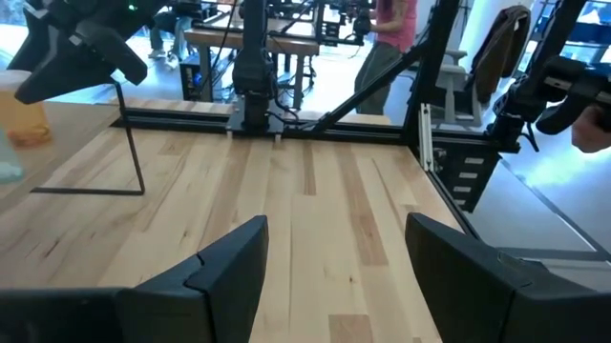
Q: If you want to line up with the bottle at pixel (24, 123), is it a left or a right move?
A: left
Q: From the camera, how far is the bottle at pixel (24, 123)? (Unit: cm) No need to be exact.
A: 29 cm
